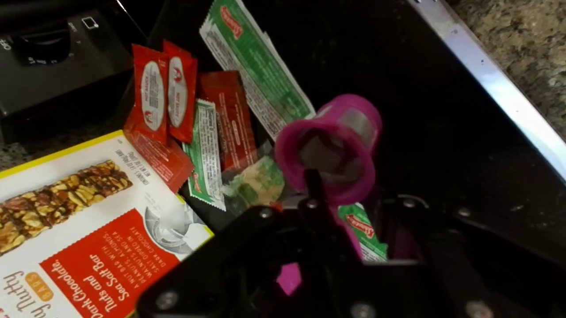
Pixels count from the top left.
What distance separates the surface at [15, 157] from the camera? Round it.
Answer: I'd say 14 in.
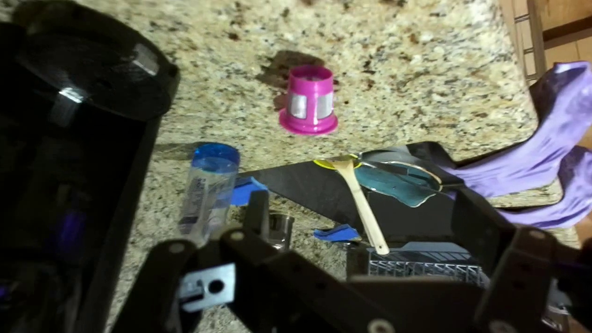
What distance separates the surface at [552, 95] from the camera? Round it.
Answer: I'd say 13 in.
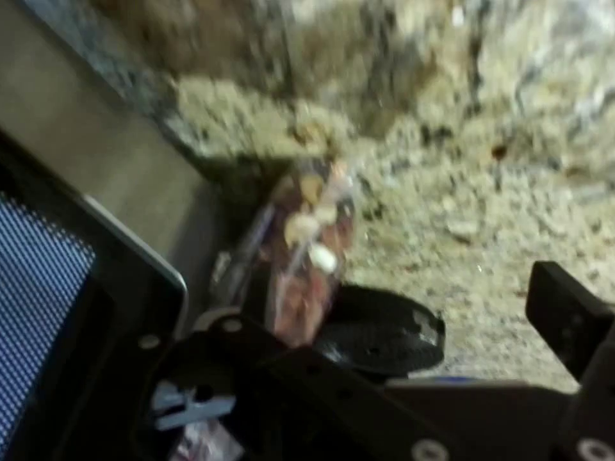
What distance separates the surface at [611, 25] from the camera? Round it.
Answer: I'd say 6 in.
